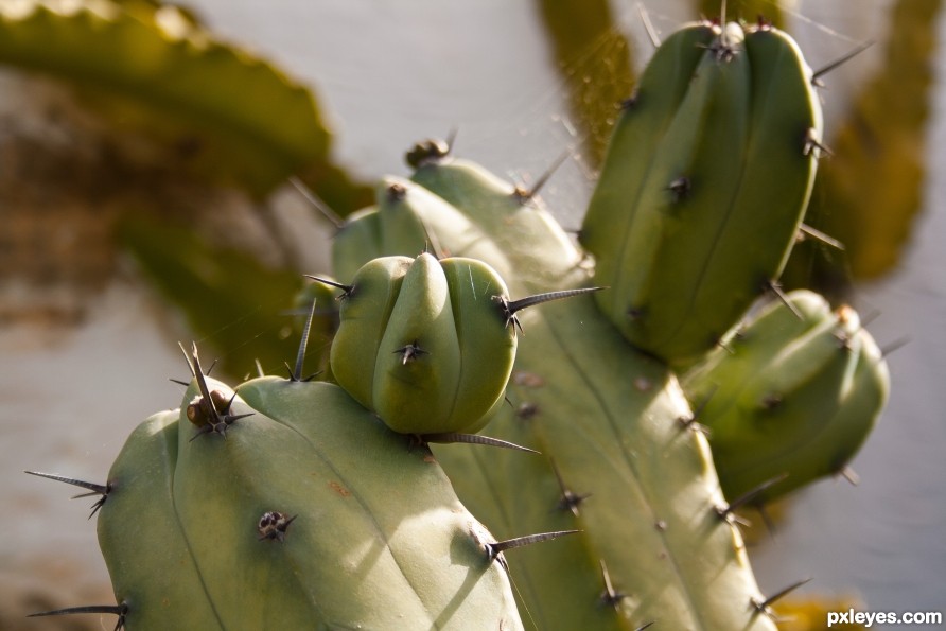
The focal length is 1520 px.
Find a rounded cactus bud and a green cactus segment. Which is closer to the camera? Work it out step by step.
Rounded cactus bud: at (424, 343), depth ≈ 37.3 cm
Green cactus segment: at (702, 187), depth ≈ 47.0 cm
Comparison: 37.3 < 47.0
Closer: rounded cactus bud
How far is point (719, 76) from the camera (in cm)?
46.0
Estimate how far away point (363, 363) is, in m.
0.388
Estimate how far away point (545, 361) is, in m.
0.479
